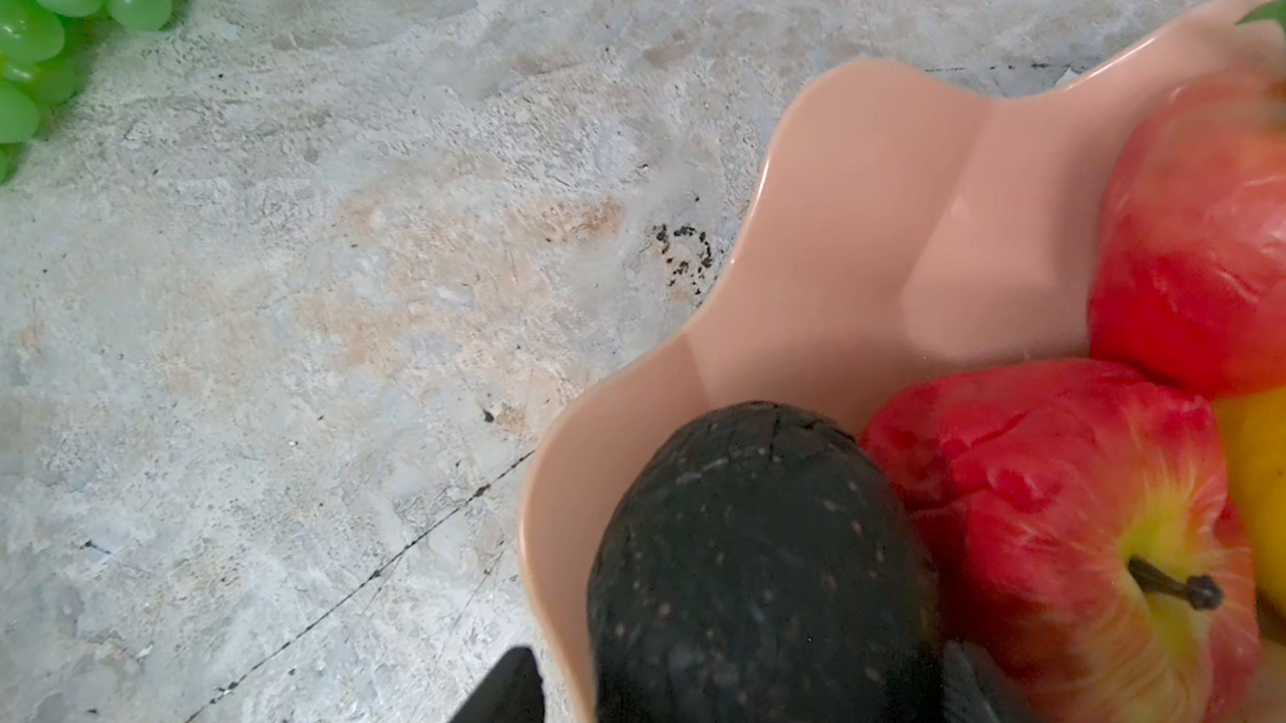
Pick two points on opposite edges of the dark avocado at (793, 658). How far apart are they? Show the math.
Real size ~ 4.2 cm
Edge pixels: (598, 678), (937, 644)
Size in the image = sqrt((937 - 598)**2 + (678 - 644)**2) = 341 px
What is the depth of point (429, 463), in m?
0.19
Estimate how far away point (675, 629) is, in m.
0.08
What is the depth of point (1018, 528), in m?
0.11
